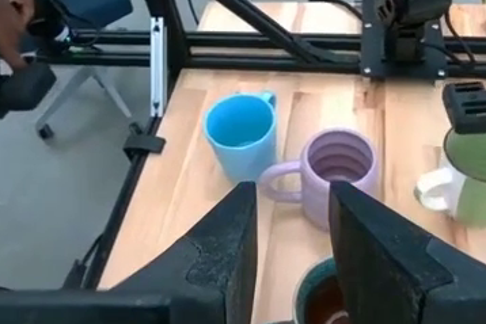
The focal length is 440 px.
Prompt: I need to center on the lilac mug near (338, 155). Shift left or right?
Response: Right

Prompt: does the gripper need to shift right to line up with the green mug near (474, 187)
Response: Yes

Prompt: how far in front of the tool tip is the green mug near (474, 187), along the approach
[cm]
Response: 30.1 centimeters

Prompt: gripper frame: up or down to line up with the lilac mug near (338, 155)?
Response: Down

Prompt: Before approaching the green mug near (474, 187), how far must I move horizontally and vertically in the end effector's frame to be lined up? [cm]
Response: Right 21.4 centimeters / down 16.6 centimeters

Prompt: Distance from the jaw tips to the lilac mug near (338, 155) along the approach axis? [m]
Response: 0.371 meters

